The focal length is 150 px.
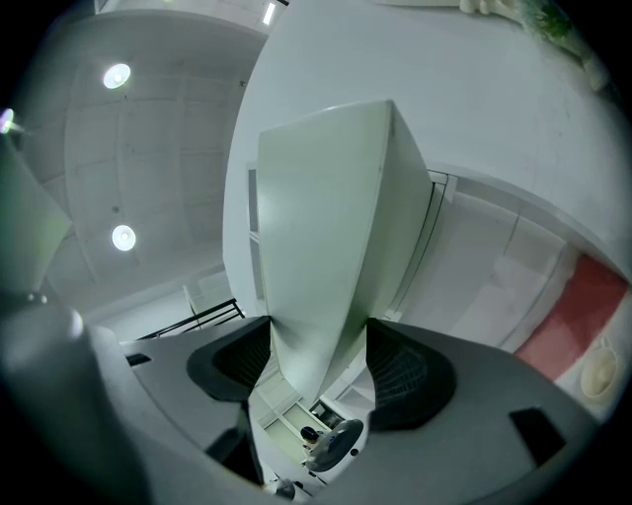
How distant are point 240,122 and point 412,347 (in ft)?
4.961

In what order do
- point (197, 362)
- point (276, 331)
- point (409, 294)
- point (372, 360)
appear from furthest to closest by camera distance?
point (409, 294)
point (276, 331)
point (372, 360)
point (197, 362)

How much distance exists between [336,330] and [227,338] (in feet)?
0.169

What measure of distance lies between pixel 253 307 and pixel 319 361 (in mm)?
1786

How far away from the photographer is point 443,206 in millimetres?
173

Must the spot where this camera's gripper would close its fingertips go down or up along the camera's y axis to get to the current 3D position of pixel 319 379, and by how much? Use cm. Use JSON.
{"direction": "down", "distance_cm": 4.5}

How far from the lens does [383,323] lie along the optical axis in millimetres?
76

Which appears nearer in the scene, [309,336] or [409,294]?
[309,336]

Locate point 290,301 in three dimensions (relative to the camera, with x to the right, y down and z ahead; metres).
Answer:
(-0.015, 0.031, 0.085)

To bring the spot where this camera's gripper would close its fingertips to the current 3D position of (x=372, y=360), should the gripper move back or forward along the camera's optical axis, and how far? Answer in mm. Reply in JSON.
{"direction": "back", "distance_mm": 32}

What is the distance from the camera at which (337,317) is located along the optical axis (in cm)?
6.8

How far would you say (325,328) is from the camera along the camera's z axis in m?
0.074

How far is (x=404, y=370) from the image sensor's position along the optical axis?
0.159ft

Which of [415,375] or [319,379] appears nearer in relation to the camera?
[415,375]

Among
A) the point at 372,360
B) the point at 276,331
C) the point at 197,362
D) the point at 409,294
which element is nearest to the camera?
the point at 197,362

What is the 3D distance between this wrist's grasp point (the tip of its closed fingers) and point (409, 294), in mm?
218

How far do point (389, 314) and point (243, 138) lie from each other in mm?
1331

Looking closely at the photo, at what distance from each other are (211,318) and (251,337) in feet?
9.968

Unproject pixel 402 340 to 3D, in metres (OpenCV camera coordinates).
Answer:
(0.038, 0.041, 0.055)

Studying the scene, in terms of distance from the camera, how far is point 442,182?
0.538 ft

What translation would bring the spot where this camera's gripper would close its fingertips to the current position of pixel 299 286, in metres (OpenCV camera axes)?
(-0.002, -0.033, -0.028)

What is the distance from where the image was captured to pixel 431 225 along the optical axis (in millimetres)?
193

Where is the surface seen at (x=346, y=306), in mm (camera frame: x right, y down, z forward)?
(13, 26, 64)

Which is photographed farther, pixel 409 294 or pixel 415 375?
pixel 409 294

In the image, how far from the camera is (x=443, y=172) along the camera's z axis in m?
0.157

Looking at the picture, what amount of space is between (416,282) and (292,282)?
0.235m

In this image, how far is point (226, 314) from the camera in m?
2.325
